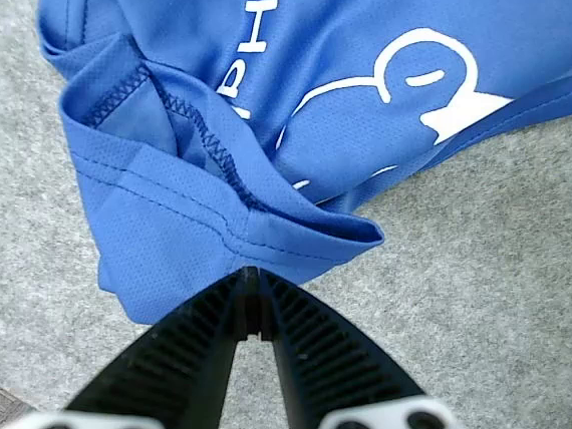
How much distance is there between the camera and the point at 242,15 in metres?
0.154

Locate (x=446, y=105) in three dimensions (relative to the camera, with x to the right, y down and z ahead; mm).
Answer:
(47, -32, 134)

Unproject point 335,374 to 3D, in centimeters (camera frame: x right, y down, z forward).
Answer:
(1.0, 3.1, 9.0)

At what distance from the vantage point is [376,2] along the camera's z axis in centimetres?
14.0

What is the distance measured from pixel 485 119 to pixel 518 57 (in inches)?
1.31

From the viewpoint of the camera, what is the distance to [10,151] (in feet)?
0.610

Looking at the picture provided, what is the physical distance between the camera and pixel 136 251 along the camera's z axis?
14.5 centimetres

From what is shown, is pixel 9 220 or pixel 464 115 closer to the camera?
pixel 464 115

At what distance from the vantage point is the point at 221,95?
0.155 meters

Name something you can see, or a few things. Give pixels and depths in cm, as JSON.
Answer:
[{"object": "blue shirt", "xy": [298, 70], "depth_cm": 15.0}]

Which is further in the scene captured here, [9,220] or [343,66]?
[9,220]

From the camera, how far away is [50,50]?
0.149m

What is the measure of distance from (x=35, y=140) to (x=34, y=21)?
46mm

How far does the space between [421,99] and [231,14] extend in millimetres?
71

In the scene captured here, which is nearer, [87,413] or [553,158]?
[87,413]

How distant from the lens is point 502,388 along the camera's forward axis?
0.779ft

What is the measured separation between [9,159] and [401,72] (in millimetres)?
159

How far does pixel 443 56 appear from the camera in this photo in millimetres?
132
